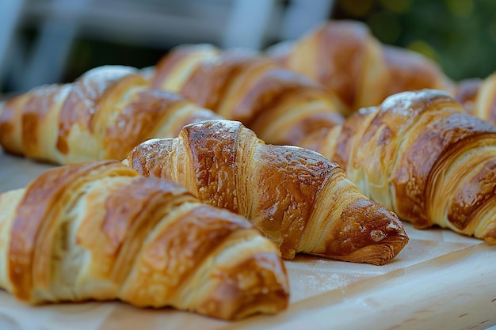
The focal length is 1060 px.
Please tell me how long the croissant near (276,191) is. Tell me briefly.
close to 13.0 centimeters
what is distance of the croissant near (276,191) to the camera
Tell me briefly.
Close to 49.7 centimeters.
